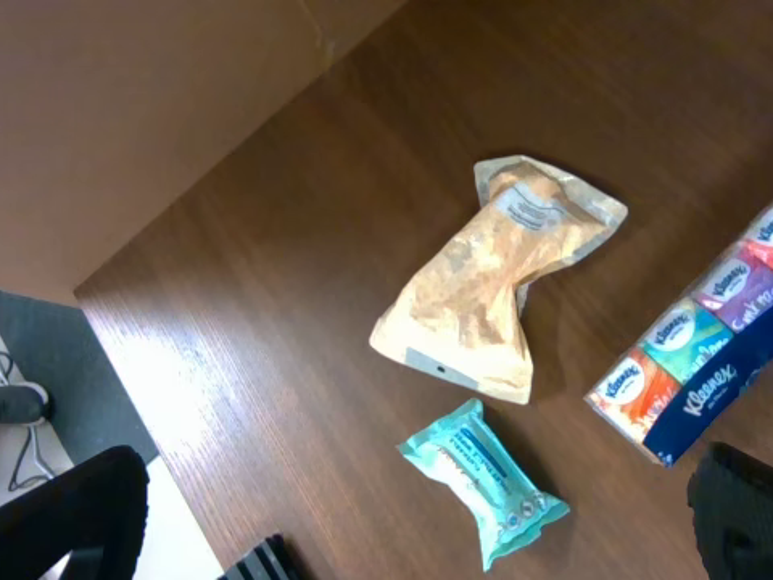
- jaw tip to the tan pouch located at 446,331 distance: 35.2 centimetres
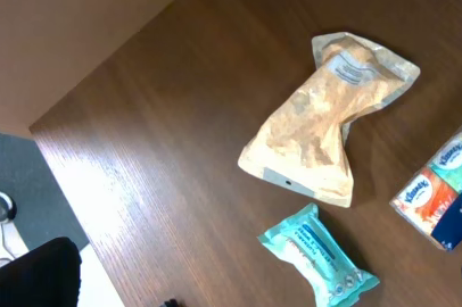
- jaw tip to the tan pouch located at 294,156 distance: 35.2 centimetres
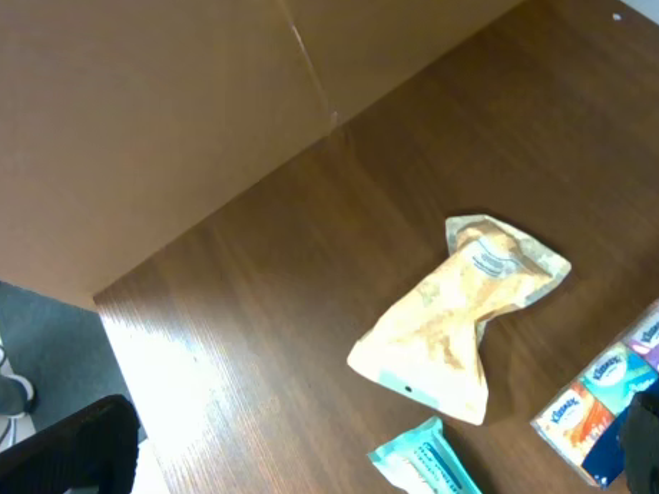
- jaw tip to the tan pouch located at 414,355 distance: 37.9 centimetres
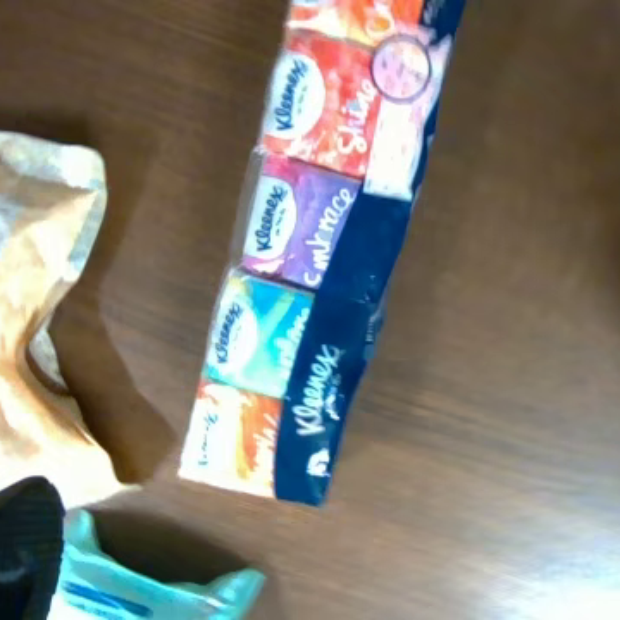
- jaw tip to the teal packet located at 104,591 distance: 27.7 centimetres
